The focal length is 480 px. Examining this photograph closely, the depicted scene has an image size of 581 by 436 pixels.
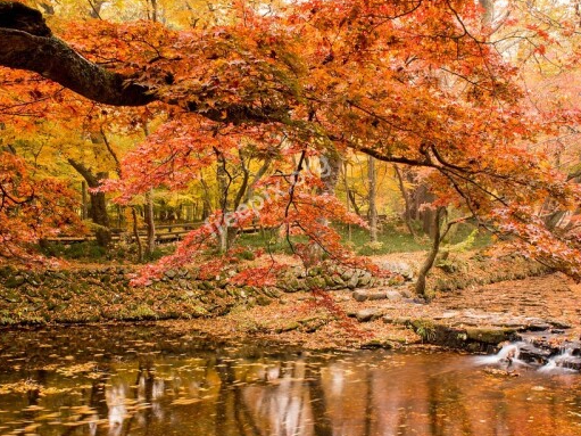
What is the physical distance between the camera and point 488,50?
509 cm

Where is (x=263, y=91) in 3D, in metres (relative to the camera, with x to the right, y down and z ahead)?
(-0.20, -0.95, 3.66)

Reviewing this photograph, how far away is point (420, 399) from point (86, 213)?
70.1ft

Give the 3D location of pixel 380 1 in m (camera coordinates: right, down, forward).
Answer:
(0.84, -2.00, 4.49)

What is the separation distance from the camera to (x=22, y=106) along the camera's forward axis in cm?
475

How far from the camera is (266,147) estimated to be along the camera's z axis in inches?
194

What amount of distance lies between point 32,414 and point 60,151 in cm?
873

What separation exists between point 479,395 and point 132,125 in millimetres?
5764

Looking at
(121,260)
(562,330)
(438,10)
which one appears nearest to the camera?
(438,10)

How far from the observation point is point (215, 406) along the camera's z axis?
6.32 m

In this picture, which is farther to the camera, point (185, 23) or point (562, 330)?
point (185, 23)

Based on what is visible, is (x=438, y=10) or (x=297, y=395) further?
(x=297, y=395)

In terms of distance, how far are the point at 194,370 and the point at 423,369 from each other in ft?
12.7

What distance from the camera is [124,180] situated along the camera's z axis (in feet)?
24.4

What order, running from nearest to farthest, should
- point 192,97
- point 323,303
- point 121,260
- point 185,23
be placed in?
point 192,97 → point 323,303 → point 185,23 → point 121,260

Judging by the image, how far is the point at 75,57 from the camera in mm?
3464

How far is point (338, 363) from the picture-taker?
837 cm

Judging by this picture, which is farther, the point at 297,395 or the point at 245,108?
the point at 297,395

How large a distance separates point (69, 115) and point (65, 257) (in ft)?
38.3

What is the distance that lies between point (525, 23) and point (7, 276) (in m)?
13.4

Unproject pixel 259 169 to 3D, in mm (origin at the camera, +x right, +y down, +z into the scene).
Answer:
(-948, -1512, 14962)

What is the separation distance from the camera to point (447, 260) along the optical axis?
16.0 metres

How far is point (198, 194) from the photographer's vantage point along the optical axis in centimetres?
1836
